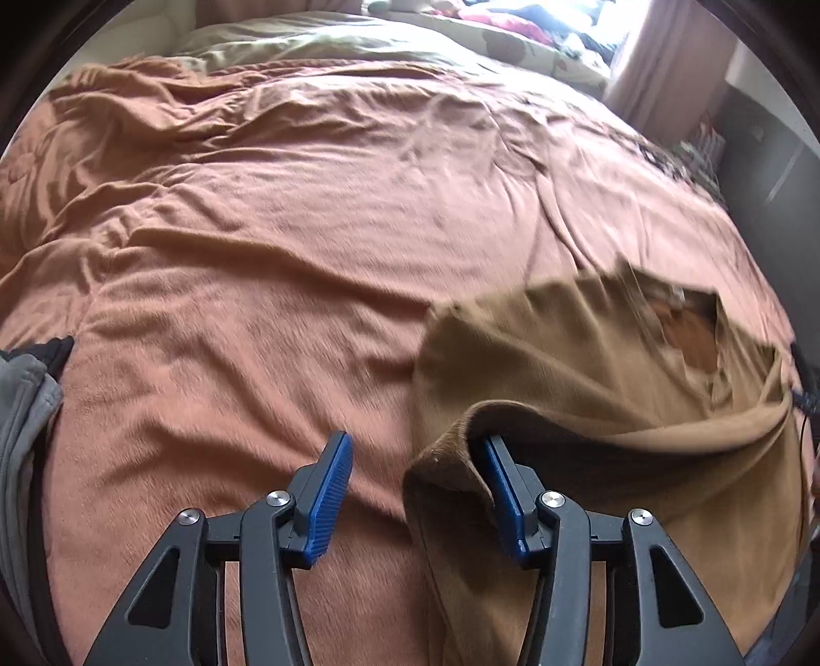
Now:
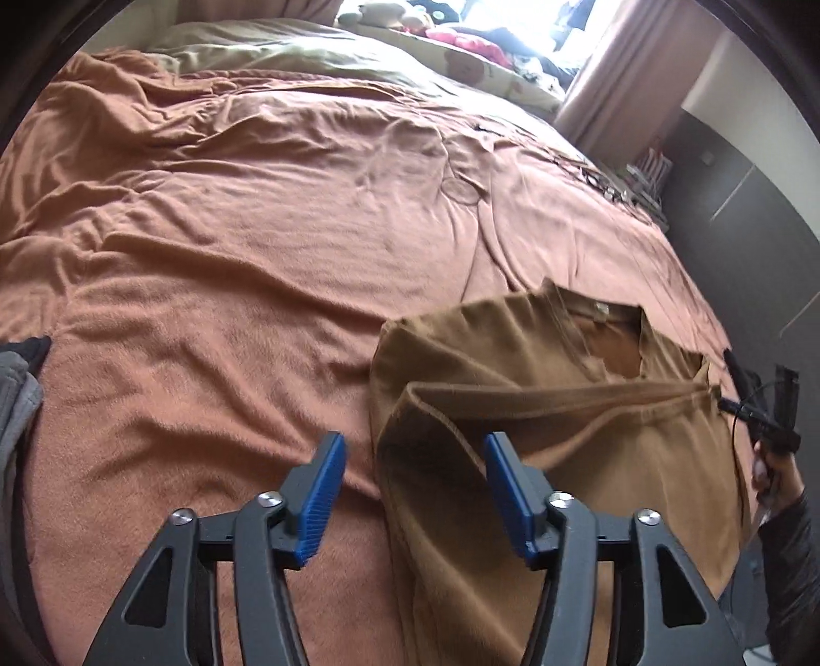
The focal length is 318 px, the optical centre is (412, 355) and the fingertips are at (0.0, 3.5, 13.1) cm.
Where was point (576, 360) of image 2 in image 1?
[654, 351]
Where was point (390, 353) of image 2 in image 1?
[439, 346]
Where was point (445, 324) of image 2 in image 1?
[506, 309]
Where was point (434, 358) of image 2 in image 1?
[493, 351]
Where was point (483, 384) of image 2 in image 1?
[551, 381]
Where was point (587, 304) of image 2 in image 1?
[662, 287]
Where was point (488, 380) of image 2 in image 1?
[558, 376]
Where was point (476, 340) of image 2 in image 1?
[543, 327]
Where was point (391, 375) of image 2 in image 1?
[439, 373]
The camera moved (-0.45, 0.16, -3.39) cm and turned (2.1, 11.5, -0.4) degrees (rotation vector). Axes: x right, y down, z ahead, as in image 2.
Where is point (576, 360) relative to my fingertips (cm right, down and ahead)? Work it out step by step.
Same point in image 1: (654, 351)
Lens distortion: too large to triangulate
Depth ≈ 24.5 cm
Right of the camera ≈ 13.9 cm
Down from the camera ≈ 0.4 cm
Offset = (right, down, depth) - fingertips = (13.9, 0.4, 24.5) - (0.0, 3.5, 13.1) = (13.9, -3.1, 11.4) cm
Is that point where the fingertips would close? no
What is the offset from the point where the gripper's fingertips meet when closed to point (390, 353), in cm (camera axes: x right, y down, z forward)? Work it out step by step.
Same point in image 1: (439, 346)
Lens distortion: small
With the camera's turn undone = (439, 346) rotated by (-2.1, -11.5, 0.4) degrees = (375, 358)
Disparity in x = 375 - 390 = -15 px
Pixels from centre = 375 - 412 = -37 px
Depth = (focal length × move right - pixels from centre × move ahead) / disparity = (318 × (-0.45) - (-37) × (-3.39)) / (-15) = (-143.1 - 125.43) / (-15) = -268.53 / (-15) = 17.9 cm
Right of the camera = (x - centre x) × depth / focal length = (390 - 412) × 17.9 / 318 = -1.2 cm
Down from the camera = (y - centre y) × depth / focal length = (353 - 355) × 17.9 / 318 = -0.1 cm
Offset = (right, down, depth) - fingertips = (-1.2, -0.1, 17.9) - (0.0, 3.5, 13.1) = (-1.2, -3.6, 4.8) cm
Is that point where the fingertips would close? no
